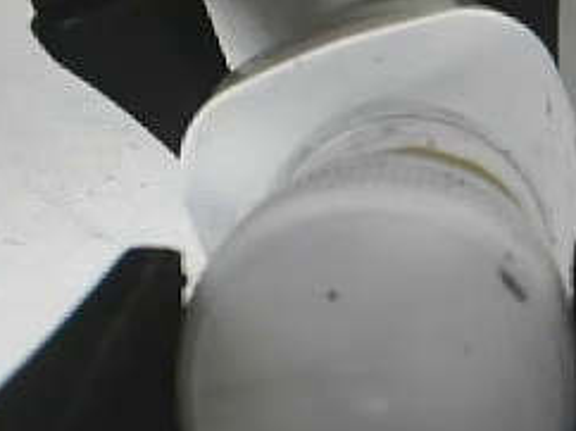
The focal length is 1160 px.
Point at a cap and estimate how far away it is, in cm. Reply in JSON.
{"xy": [377, 396], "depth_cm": 10.6}
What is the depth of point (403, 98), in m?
0.160
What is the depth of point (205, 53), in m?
0.189
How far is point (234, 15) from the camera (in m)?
0.250
